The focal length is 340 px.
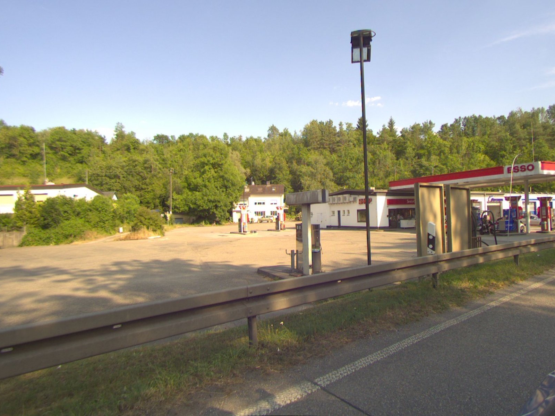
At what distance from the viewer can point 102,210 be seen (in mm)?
43667

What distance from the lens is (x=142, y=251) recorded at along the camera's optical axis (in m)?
19.1

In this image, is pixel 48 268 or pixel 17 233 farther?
pixel 17 233

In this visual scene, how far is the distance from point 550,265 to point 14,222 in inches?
1879

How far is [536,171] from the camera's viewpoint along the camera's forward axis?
25091mm

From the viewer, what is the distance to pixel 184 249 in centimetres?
2016

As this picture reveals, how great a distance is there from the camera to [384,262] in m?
13.2

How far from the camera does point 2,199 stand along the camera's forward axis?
4988 centimetres

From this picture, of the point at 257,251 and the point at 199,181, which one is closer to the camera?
the point at 257,251

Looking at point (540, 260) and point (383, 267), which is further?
point (383, 267)

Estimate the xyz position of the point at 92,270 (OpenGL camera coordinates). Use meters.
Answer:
(-6.82, -2.23, -12.85)

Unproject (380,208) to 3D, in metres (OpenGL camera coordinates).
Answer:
(11.29, -0.02, -37.59)

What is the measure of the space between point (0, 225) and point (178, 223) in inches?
1236

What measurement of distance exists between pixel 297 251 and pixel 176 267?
17.5ft

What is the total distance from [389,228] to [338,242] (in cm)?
1604

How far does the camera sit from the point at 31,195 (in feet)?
132

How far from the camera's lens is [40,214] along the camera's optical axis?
42.8 metres

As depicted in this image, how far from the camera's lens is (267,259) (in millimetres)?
15144

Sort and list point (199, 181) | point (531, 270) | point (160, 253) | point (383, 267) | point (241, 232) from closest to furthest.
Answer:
point (531, 270)
point (383, 267)
point (160, 253)
point (241, 232)
point (199, 181)

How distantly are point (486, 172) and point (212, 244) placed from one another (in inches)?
908

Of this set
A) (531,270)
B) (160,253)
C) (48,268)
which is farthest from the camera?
(160,253)

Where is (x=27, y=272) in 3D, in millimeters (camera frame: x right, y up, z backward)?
(-9183, -2267, -12815)

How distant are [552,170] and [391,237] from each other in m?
12.7
